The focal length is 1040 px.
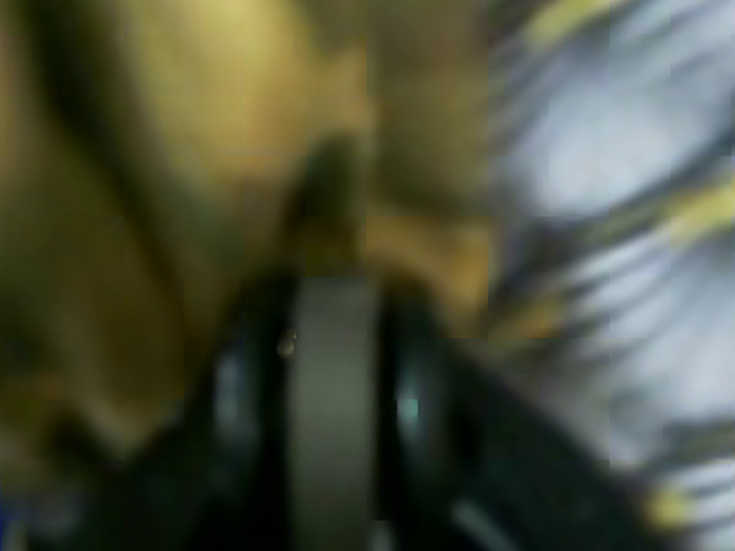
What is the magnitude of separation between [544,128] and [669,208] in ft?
0.056

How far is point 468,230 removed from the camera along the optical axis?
0.404ft

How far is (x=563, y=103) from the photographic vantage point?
0.121 metres

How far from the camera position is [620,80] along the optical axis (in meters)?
0.117

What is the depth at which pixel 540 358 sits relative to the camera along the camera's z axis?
12.4 cm

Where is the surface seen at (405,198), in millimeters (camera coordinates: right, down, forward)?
(4, -8, 123)

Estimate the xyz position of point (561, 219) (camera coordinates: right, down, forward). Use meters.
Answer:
(0.022, -0.006, 0.122)

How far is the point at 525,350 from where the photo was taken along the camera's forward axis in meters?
0.125

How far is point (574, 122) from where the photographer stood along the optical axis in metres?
0.120

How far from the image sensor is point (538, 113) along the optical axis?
0.122 meters

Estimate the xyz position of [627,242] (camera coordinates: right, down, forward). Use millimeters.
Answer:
(29, -3, 118)

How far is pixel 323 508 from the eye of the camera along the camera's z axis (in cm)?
9.3

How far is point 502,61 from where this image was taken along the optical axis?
0.405 feet
